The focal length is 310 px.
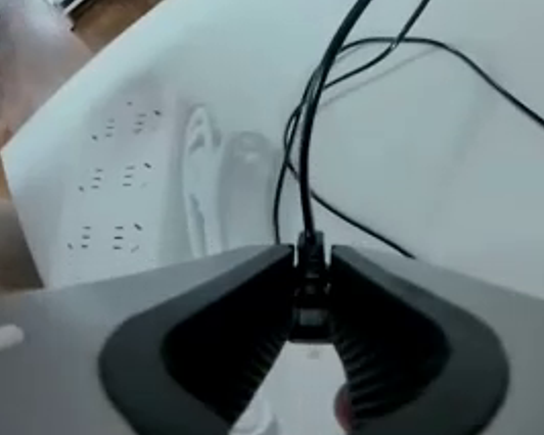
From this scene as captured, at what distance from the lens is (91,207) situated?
0.242 meters

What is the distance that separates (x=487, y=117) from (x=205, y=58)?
0.247m

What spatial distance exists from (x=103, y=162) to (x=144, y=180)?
0.048 metres

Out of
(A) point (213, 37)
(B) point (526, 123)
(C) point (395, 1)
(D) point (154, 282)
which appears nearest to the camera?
(D) point (154, 282)

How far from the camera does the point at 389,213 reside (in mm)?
196

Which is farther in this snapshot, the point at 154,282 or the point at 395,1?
the point at 395,1

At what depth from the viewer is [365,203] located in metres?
0.202

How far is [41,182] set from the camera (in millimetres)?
277

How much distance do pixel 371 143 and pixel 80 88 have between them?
0.298 meters

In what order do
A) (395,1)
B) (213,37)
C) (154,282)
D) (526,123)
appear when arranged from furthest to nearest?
(213,37) → (395,1) → (526,123) → (154,282)

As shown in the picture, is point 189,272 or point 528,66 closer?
point 189,272

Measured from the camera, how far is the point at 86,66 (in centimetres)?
29.5

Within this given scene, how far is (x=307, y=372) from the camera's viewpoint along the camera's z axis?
196 mm

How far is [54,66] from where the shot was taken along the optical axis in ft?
4.820

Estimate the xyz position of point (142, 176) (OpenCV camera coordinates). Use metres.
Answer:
(-0.099, -0.027, 0.234)

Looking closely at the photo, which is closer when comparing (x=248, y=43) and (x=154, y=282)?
(x=154, y=282)

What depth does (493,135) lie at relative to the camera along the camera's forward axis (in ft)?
0.600

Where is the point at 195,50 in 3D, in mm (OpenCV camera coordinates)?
(-78, -152, 261)

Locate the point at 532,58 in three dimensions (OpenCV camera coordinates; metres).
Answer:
(0.219, -0.115, 0.178)

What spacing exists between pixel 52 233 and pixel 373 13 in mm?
351

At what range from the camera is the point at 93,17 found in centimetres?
146.1

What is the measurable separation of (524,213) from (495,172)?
0.111 feet

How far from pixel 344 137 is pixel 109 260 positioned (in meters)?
0.193
